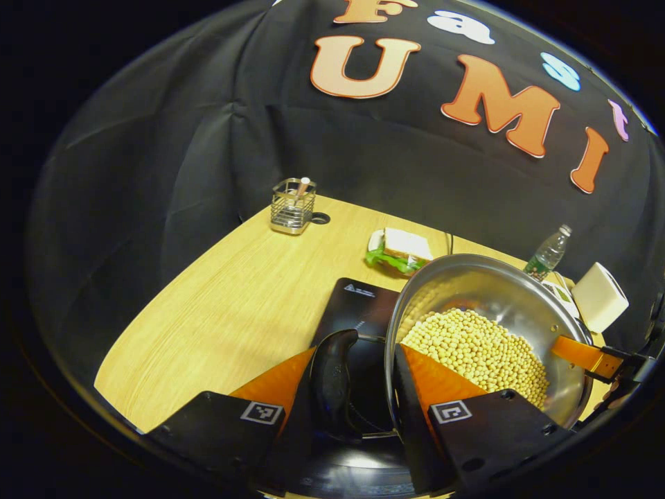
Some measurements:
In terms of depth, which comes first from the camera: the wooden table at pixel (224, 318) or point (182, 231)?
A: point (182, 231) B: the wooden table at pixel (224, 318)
B: the wooden table at pixel (224, 318)
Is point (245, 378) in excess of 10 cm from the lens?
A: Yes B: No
A: Yes
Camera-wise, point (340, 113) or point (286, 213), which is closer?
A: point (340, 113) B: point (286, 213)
B: point (286, 213)
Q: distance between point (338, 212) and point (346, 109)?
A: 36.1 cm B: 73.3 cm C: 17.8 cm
A: 36.1 cm
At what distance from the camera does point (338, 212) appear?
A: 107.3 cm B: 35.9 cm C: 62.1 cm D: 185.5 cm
C: 62.1 cm
